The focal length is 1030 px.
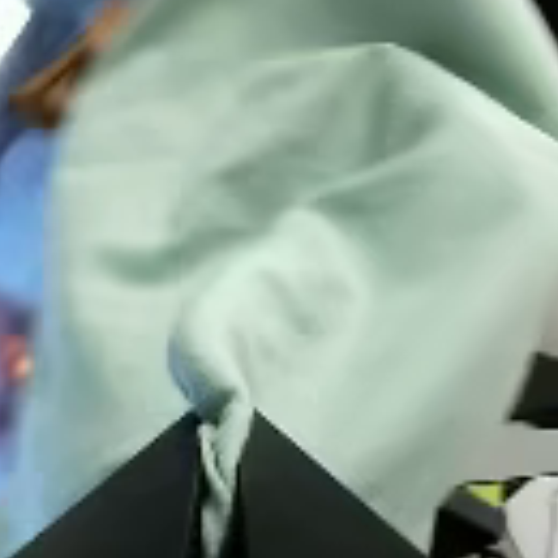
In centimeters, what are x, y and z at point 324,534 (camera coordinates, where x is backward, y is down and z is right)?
(-12.0, 3.0, 0.5)

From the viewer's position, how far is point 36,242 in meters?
0.809

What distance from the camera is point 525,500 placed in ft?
2.980

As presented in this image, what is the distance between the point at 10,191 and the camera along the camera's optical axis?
0.827 metres

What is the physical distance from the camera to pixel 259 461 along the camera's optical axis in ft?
0.464

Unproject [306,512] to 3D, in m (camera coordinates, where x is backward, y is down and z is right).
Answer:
(-0.126, 0.028, 0.003)

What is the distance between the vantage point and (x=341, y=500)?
0.128 metres

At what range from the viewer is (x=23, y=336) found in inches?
29.40

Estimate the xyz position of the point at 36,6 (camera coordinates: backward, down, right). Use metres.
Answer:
(-0.989, -0.265, -0.235)

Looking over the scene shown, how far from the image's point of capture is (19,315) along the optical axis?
2.482ft

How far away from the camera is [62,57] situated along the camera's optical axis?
0.956m

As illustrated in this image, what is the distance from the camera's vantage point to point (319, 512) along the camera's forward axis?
0.125 metres
